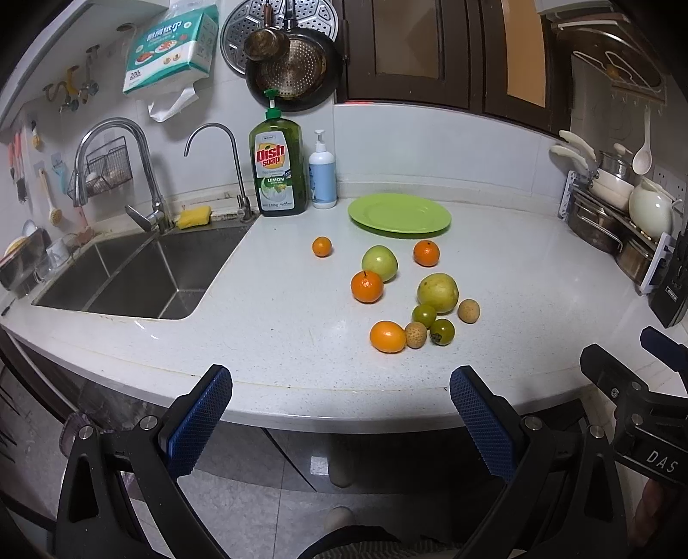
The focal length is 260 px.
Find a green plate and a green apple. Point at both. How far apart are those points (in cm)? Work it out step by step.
Green plate: at (390, 212), depth: about 56.6 cm
Green apple: at (378, 259), depth: about 34.7 cm
Gap across the image: about 14.7 cm
Depth gap = 56.6 - 34.7 = 21.9 cm
Straight-line distance = sqrt(gap across the image^2 + depth gap^2) = sqrt(14.7^2 + 21.9^2) = 26.4 cm
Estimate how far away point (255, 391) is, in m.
0.241
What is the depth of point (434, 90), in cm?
52.5
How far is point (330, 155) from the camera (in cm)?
54.0
